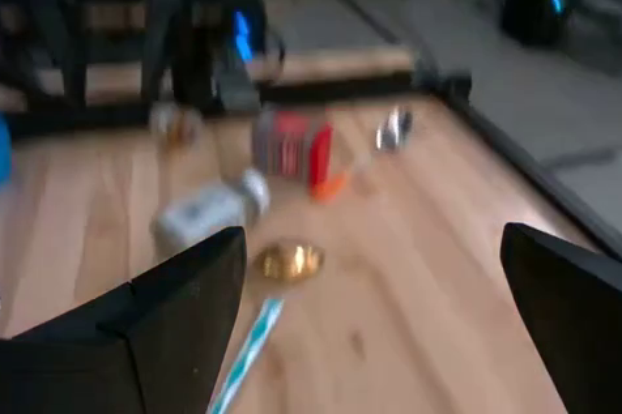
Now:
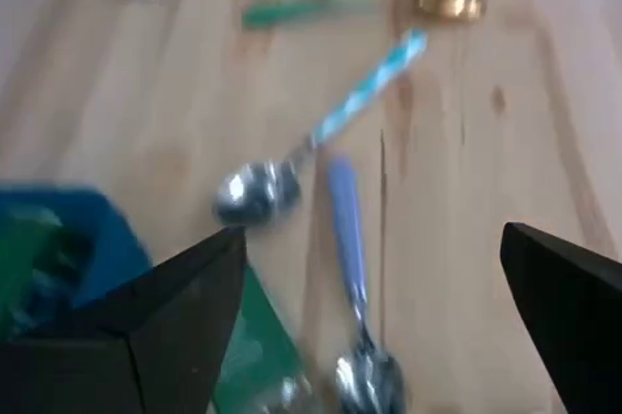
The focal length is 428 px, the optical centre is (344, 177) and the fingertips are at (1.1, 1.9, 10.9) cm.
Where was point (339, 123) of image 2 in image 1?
out of view
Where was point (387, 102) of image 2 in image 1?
[258, 378]
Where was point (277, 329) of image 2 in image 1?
out of view
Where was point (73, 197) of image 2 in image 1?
out of view
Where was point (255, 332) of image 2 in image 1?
out of view
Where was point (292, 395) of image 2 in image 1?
out of view
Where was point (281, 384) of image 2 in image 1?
out of view
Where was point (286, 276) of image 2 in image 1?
out of view
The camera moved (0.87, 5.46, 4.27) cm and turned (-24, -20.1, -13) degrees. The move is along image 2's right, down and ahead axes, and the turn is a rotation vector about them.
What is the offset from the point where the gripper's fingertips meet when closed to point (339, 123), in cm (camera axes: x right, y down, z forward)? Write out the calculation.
Same point in image 1: out of view, so can't triangulate
Depth by eye ≈ 29.3 cm
Right of the camera = (x - centre x) · depth / focal length = (339 - 344) · 29.3 / 428 = -0.3 cm
Down from the camera = (y - centre y) · depth / focal length = (123 - 177) · 29.3 / 428 = -3.7 cm
From the fingertips = (right, down, depth) - fingertips = (-0.3, -3.7, 29.3) - (1.1, 1.9, 10.9) = (-1.4, -5.6, 18.4) cm
Between the fingers? no
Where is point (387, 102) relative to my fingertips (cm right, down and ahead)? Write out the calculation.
Same point in image 1: (258, 378)
Lens distortion: small
Corrected for the turn = (258, 378) rotated by (24, 20.1, 13) degrees = (392, 179)
Disparity in y = 179 - 102 = 77 px
Pixels from centre = 179 - 177 = 2 px
Depth = (focal length · move down - pixels from centre · move ahead) / disparity = (428 · 5.46 - 2 · 4.27) / 77 = (2336.88 - 8.54) / 77 = 2328.34 / 77 = 30.2 cm
Right of the camera = (x - centre x) · depth / focal length = (387 - 344) · 30.2 / 428 = 3.0 cm
Down from the camera = (y - centre y) · depth / focal length = (102 - 177) · 30.2 / 428 = -5.3 cm
From the fingertips = (right, down, depth) - fingertips = (3.0, -5.3, 30.2) - (1.1, 1.9, 10.9) = (1.9, -7.2, 19.3) cm
Between the fingers? no
